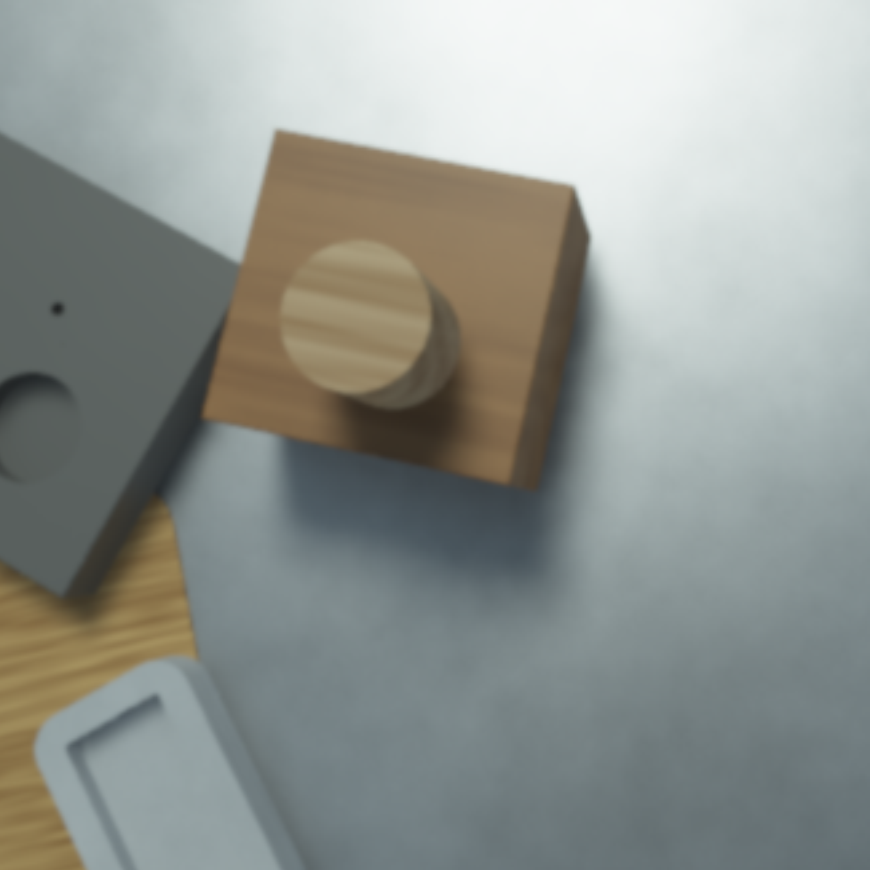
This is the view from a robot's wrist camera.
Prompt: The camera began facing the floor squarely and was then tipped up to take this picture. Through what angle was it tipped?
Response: 11 degrees

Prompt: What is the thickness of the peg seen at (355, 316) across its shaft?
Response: 3.5 centimetres

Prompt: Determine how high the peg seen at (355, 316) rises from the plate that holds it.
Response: 4.1 centimetres

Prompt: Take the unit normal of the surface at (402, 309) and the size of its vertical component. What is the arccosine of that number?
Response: 0 degrees

